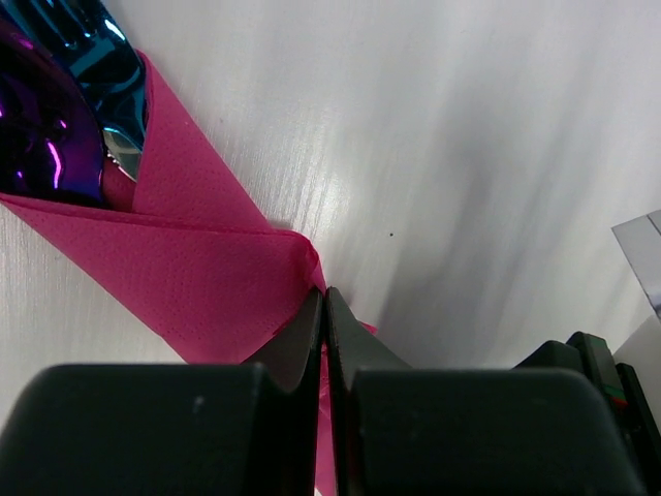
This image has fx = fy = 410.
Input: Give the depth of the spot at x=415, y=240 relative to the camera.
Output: Around 17.0 centimeters.
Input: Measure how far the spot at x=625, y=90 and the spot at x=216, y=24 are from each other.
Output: Close to 18.3 centimeters.
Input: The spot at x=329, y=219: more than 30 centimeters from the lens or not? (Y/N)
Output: N
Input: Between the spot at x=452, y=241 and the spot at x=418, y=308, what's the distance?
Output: Roughly 3.4 centimeters in a straight line.
